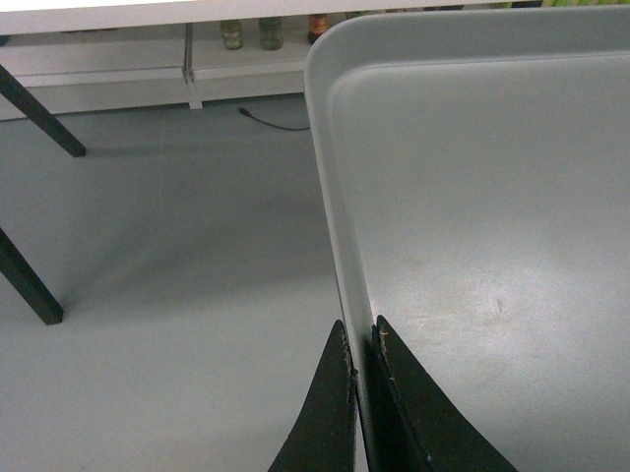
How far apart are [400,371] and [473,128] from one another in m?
0.101

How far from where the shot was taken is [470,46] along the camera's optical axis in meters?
0.155

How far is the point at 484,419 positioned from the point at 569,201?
0.243 ft

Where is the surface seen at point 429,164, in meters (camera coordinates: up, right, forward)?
(0.026, 0.036, 0.132)

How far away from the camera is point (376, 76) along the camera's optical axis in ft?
0.498

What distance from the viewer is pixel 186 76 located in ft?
4.017

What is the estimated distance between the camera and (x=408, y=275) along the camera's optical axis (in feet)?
0.358

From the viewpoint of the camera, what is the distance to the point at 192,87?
4.132 ft

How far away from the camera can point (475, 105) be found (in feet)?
0.483

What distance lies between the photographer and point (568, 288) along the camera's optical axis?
0.108 m

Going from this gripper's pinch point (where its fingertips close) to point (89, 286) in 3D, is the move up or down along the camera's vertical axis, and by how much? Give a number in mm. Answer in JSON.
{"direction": "down", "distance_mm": 90}

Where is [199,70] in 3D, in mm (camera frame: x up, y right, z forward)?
(531, -377, 1213)

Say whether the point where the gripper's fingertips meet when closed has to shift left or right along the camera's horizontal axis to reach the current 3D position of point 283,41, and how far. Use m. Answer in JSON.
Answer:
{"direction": "left", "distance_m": 0.133}

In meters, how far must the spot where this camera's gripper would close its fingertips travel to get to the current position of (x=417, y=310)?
0.018

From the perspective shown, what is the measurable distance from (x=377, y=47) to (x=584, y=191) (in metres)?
0.089

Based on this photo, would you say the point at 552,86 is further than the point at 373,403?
Yes

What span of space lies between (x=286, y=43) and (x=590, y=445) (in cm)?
138.9

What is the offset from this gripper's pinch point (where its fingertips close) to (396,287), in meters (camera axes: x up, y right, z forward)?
(0.010, 0.011, 0.007)

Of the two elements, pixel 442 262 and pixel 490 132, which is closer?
pixel 442 262

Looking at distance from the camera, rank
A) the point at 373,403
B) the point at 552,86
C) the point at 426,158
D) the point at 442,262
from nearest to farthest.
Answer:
the point at 373,403, the point at 442,262, the point at 426,158, the point at 552,86

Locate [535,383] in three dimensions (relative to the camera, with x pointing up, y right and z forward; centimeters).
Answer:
(-3.7, 5.7, 10.4)

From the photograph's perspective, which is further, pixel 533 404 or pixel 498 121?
pixel 498 121

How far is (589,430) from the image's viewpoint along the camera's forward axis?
0.329ft

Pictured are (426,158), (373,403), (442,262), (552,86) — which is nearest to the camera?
(373,403)

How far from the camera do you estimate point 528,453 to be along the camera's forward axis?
99 mm

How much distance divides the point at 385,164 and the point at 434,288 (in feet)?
0.151

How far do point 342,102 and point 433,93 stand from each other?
0.036m
